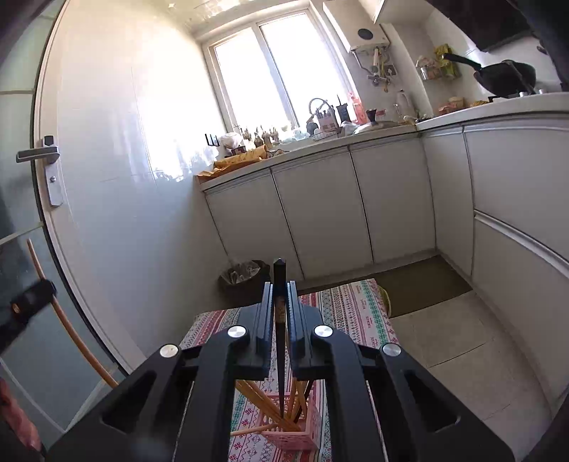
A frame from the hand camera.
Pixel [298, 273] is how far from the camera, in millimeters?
Its depth is about 1216 mm.
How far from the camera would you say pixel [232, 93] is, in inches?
That's 61.4 in.
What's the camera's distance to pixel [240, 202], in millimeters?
Pixel [240, 202] sits about 1133 mm away.
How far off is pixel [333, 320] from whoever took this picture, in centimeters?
Depth: 52.5 cm.
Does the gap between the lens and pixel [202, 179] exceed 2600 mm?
No
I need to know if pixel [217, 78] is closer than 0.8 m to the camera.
No
